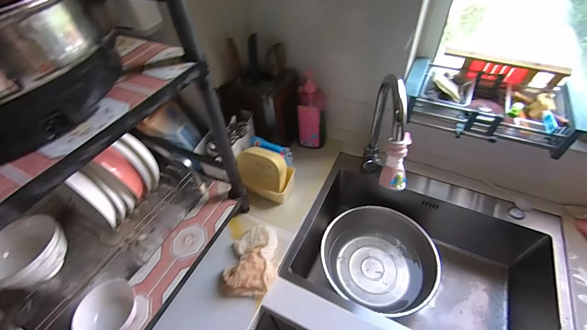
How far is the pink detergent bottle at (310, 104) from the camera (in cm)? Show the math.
Opposite edges: (309, 70), (313, 148)
Real span ≈ 24.1 cm
Span in pixels = √((313 − 309)² + (148 − 70)²) = 78 px
Focal length ≈ 280 px
Distance from the camera = focal length × real span / span in pixels = 280 × 24.1 / 78 = 86.5 cm
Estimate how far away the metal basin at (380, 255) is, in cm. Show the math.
Opposite edges: (321, 261), (441, 261)
Real span ≈ 36.1 cm
Span in pixels = 441 − 321 = 120 px
Distance from the camera = focal length × real span / span in pixels = 280 × 36.1 / 120 = 84.2 cm
